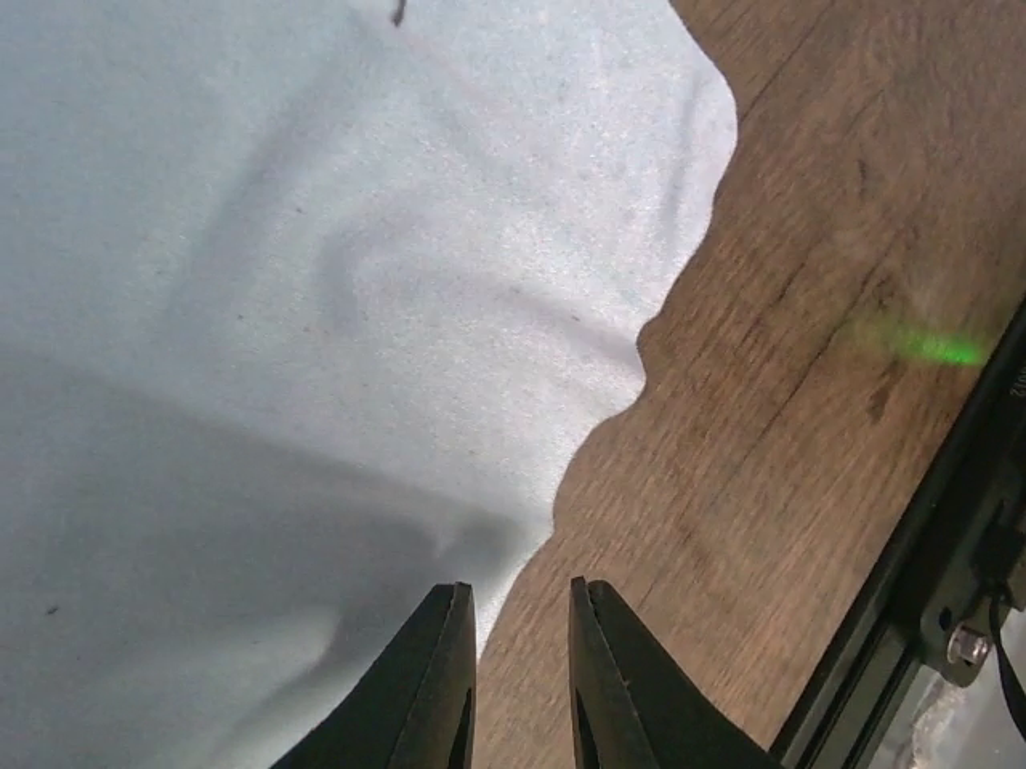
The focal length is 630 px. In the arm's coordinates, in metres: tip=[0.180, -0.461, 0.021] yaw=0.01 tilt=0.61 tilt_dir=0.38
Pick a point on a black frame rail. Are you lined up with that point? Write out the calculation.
Black frame rail: pixel (946, 545)
Where the gripper would land if it went straight down: (484, 584)
Offset right in the image ≈ 0.158 m
Offset up in the image ≈ -0.035 m (measured parallel to the ground, though from here the point appears above the landing spot)
Image right, in the arm's axes = (cos(yaw), sin(yaw)) = (cos(0.01), sin(0.01)) = (1.000, 0.010)
Image up, in the arm's axes = (-sin(yaw), cos(yaw)) = (-0.010, 1.000)
Move = offset right × image right + offset up × image up = 0.158 × (1.000, 0.010) + (-0.035) × (-0.010, 1.000) = (0.158, -0.033) m
Goal = tip + move = (0.180, -0.461) + (0.158, -0.033) = (0.338, -0.494) m
Distance to move = √(0.158² + (-0.033)²) = 0.161 m
Lined up (within 0.02 m)? 0.161 ≥ 0.02, so no
